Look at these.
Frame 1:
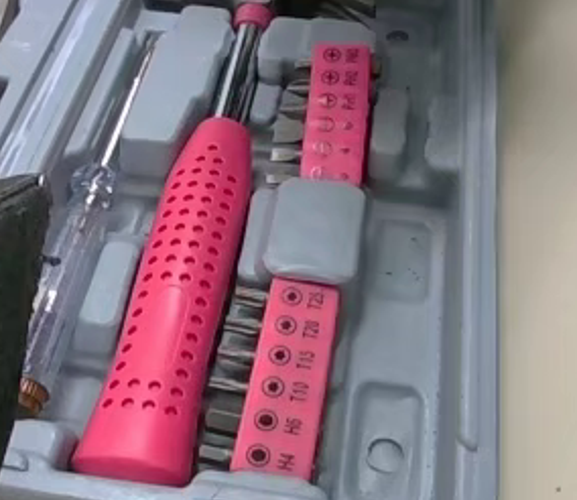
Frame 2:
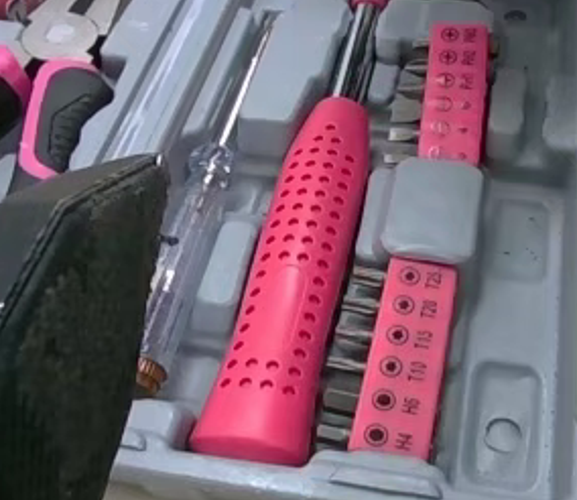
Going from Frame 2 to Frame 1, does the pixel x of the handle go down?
yes
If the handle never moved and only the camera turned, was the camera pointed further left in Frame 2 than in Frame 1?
yes
